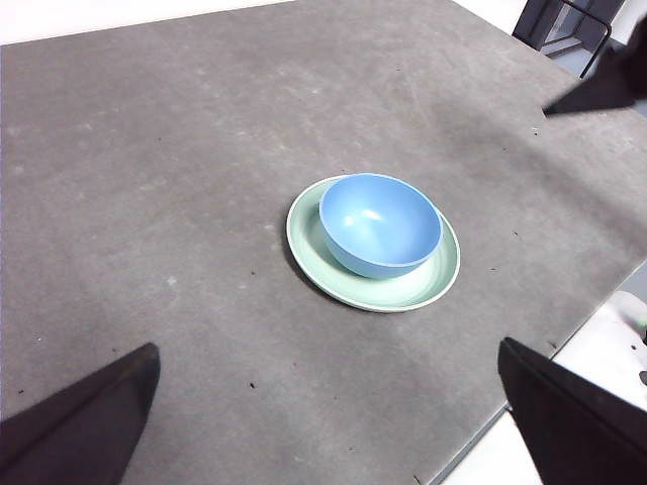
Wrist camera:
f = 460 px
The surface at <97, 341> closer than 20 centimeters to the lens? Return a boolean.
False
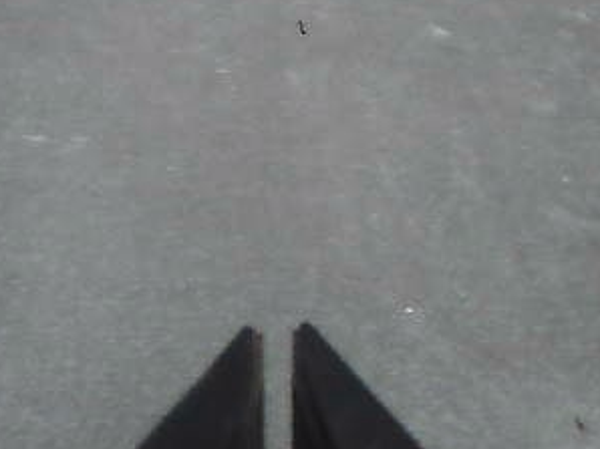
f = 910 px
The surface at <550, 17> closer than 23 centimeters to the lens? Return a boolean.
False
